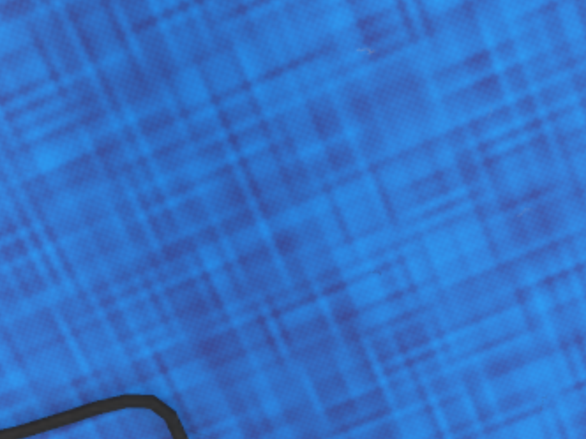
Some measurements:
How far does the camera sit from the point at 200,110? [inches] Roughly is fine. Reply in plain English. Looking through the camera, the point at 200,110 is about 8 inches away.
How far does the camera sit from the point at 135,94? [inches] Roughly is fine. Reply in plain English. Looking through the camera, the point at 135,94 is about 8 inches away.
How far does the camera sit from the point at 15,134? [inches] Roughly is fine. Reply in plain English. Looking through the camera, the point at 15,134 is about 8 inches away.
How far does the camera sit from the point at 48,254? [inches] Roughly is fine. Reply in plain English. Looking through the camera, the point at 48,254 is about 8 inches away.
How far does the camera sit from the point at 551,418? [inches] Roughly is fine. Reply in plain English. Looking through the camera, the point at 551,418 is about 8 inches away.
